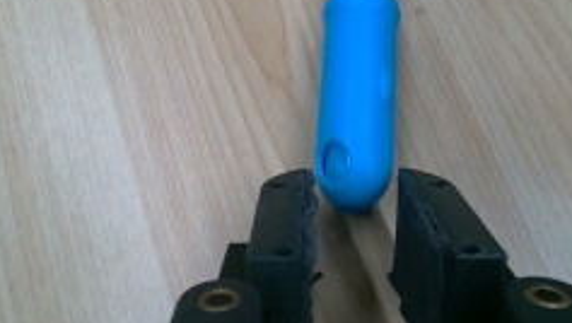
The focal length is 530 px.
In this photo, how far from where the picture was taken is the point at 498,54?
0.12 meters

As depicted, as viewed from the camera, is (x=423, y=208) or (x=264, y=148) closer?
(x=423, y=208)

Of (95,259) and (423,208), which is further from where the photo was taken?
(95,259)

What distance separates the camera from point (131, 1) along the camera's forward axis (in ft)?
0.44

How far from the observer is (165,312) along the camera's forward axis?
0.11 metres

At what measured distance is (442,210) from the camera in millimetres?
78

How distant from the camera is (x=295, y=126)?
12.2 cm

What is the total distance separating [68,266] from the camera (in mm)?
114

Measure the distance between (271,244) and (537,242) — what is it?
68 millimetres

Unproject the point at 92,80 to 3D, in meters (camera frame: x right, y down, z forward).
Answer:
(-0.046, -0.019, 0.128)

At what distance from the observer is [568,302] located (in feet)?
0.21

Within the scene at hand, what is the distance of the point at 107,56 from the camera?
0.13 meters

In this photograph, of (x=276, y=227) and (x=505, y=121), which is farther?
(x=505, y=121)

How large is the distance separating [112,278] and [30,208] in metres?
0.03

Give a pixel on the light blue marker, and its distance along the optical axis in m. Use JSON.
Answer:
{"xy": [355, 92], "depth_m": 0.095}

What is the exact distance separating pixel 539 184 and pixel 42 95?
0.384 ft

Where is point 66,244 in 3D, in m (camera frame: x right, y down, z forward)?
(-0.048, 0.018, 0.116)

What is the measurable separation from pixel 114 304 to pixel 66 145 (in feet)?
0.13
